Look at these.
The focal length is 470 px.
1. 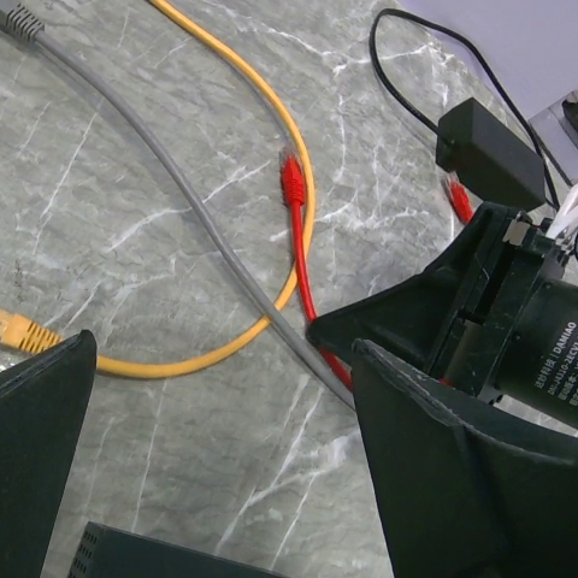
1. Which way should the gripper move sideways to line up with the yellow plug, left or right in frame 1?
Left.
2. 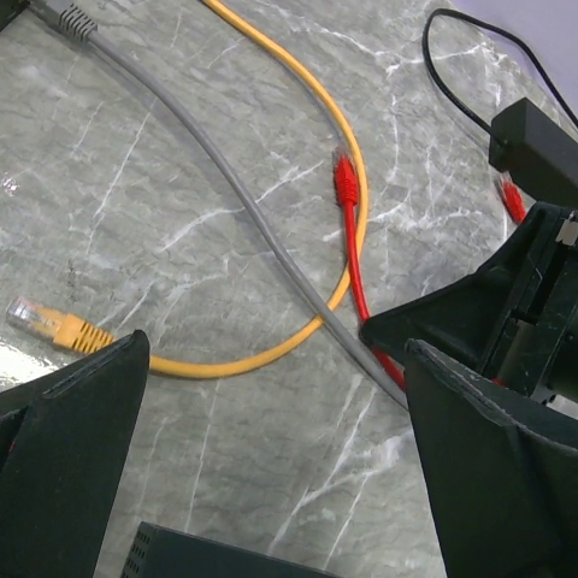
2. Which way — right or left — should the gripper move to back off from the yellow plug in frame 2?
Right.
